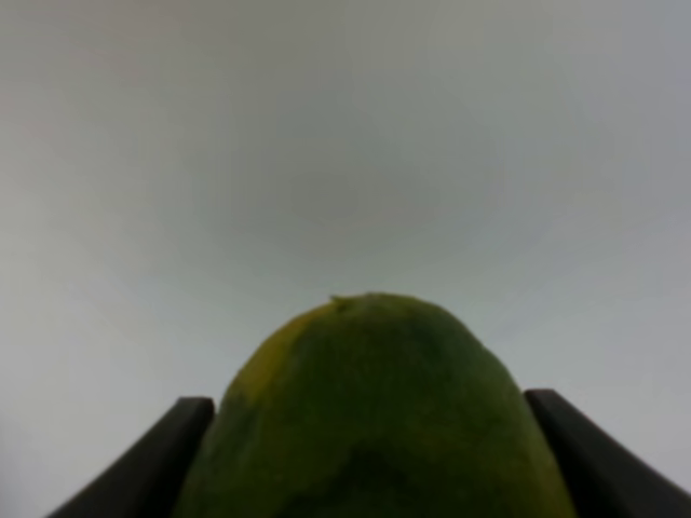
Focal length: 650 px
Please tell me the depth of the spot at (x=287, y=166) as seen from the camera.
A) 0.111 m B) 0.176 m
B

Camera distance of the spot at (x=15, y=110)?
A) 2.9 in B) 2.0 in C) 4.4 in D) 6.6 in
D

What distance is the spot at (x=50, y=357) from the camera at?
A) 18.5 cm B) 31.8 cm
A

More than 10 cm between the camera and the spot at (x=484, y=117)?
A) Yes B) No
A

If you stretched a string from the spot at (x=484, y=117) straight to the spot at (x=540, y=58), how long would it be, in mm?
21 mm

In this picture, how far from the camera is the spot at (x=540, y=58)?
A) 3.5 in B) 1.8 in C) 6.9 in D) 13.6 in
C

